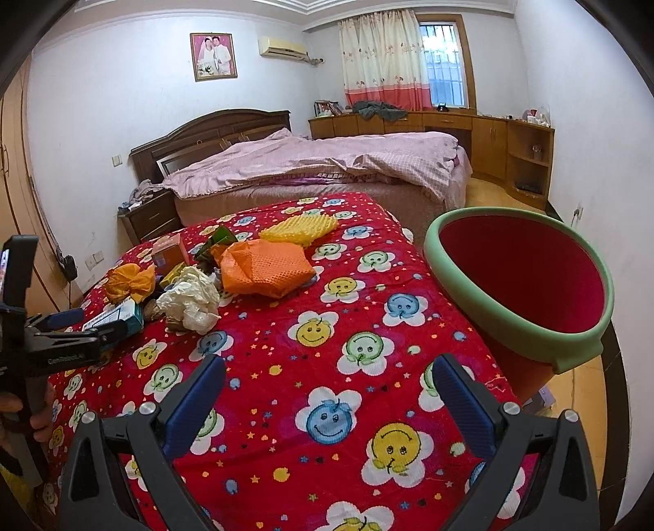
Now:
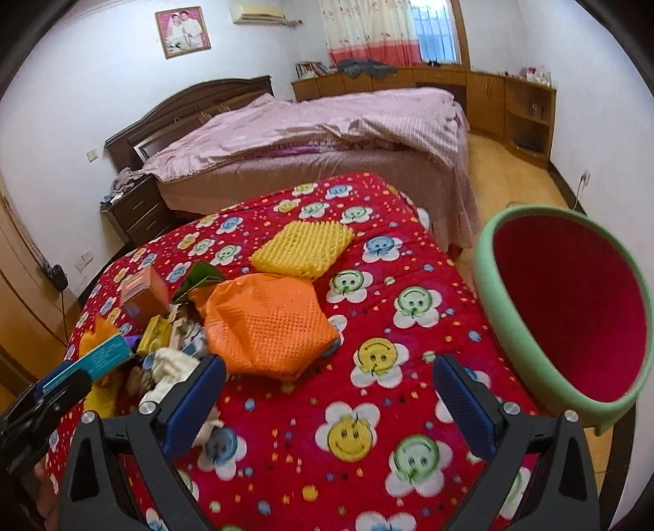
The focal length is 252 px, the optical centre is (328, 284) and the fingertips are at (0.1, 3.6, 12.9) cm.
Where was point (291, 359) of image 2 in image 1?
[281, 279]
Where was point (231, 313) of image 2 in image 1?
[242, 255]
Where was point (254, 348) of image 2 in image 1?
[255, 272]
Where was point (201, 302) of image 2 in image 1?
[219, 253]
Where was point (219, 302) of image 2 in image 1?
[233, 250]
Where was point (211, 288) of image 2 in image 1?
[227, 245]
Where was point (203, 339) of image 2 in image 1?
[217, 274]
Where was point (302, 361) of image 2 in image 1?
[288, 283]
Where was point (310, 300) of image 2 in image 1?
[299, 252]
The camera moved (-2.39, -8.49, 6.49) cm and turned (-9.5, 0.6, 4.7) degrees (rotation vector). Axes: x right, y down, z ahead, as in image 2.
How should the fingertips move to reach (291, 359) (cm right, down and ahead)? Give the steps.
Match in image 1: (281, 279)
Lens distortion: small
Without the rotation = (281, 279) rotated by (9.5, -0.6, -4.7) degrees = (275, 241)
Parallax in y = 241 − 359 = -118 px
Pixels from centre = 241 − 284 = -43 px
Depth = (focal length × move down − pixels from centre × move ahead) / parallax = (252 × (-8.49) − (-43) × 6.49) / (-118) = (-2139.48 − (-279.07)) / (-118) = -1860.41 / (-118) = 15.8 cm
Right of the camera ≈ -2.4 cm
Down from the camera ≈ 4.9 cm
From the fingertips = (right, down, depth) − fingertips = (-2.4, 4.9, 15.8) − (0.1, 3.6, 12.9) = (-2.5, 1.3, 2.9) cm
Would the fingertips close on that exact spot? no
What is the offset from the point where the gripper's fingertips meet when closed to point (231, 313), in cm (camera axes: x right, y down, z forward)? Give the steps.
Match in image 1: (242, 255)
Lens distortion: small
Without the rotation = (242, 255) rotated by (9.5, -0.6, -4.7) degrees = (232, 219)
Parallax in y = 219 − 313 = -94 px
Pixels from centre = 219 − 284 = -65 px
Depth = (focal length × move down − pixels from centre × move ahead) / parallax = (252 × (-8.49) − (-65) × 6.49) / (-94) = (-2139.48 − (-421.85)) / (-94) = -1717.63 / (-94) = 18.3 cm
Right of the camera ≈ -7.4 cm
Down from the camera ≈ 2.3 cm
From the fingertips = (right, down, depth) − fingertips = (-7.4, 2.3, 18.3) − (0.1, 3.6, 12.9) = (-7.5, -1.3, 5.4) cm
Would the fingertips close on that exact spot? no
